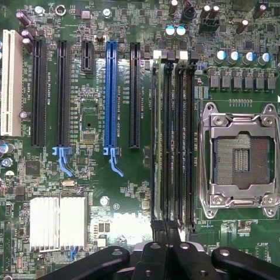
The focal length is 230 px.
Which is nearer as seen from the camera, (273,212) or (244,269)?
(244,269)

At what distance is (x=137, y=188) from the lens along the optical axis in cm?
20.2

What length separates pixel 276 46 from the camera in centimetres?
20.6

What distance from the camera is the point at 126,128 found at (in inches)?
8.01

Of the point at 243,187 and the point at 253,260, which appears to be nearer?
the point at 253,260

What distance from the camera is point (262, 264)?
0.090 metres

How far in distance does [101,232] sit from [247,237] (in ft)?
0.430

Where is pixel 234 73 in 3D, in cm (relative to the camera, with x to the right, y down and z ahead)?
(8.6, -6.0, 20.4)

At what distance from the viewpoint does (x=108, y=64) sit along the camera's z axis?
19.9 cm

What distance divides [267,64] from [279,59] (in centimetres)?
1.2

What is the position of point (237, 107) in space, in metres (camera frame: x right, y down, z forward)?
(0.089, -0.029, 0.204)

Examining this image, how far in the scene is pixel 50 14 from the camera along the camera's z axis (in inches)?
8.16

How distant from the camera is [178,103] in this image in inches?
7.98

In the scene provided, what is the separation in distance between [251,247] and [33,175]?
0.669ft

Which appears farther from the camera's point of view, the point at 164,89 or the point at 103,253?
the point at 164,89

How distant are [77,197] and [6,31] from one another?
147mm

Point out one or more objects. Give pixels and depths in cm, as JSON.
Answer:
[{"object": "empty CPU socket", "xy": [242, 154], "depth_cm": 20.0}, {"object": "ram", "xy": [158, 140], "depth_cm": 20.1}]

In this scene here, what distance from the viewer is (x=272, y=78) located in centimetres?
19.9
